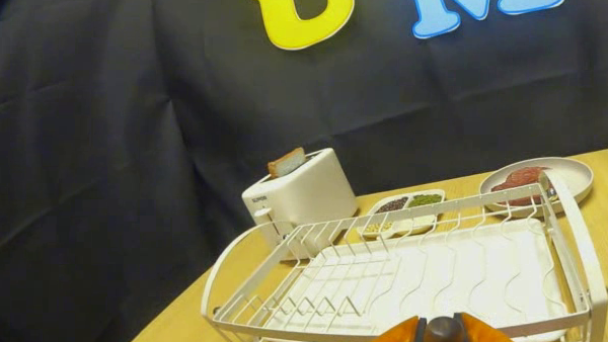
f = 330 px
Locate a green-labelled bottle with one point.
not visible
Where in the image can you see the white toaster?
(300, 193)
